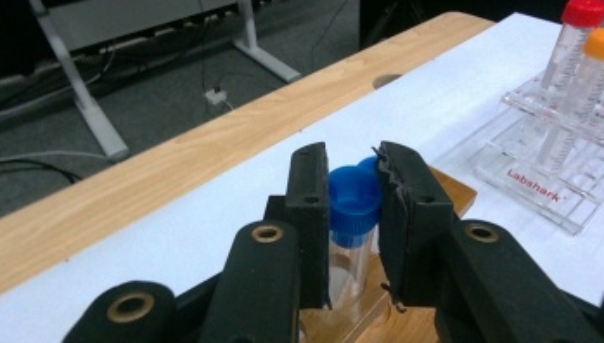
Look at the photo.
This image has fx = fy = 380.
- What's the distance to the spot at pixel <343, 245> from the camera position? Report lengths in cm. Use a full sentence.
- The spot at pixel <343, 245> lies at roughly 9.5 centimeters from the camera.
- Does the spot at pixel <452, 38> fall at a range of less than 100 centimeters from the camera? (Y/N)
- Y
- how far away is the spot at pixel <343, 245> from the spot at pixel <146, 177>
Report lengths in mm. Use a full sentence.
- distance from the spot at pixel <146, 177> to the spot at pixel <343, 245> is roughly 282 millimeters
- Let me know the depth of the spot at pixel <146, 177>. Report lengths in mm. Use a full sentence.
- In camera coordinates, the spot at pixel <146, 177> has a depth of 335 millimeters.
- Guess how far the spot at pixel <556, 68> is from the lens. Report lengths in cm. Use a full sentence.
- The spot at pixel <556, 68> appears at a camera distance of 23.5 centimeters.
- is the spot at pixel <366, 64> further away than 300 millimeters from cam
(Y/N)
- Y
